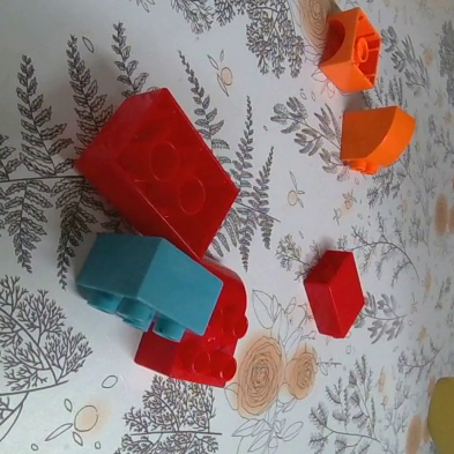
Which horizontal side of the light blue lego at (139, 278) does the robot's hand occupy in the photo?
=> Right.
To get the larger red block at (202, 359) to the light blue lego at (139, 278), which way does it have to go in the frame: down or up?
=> Up.
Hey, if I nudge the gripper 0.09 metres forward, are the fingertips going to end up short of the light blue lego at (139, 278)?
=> No.
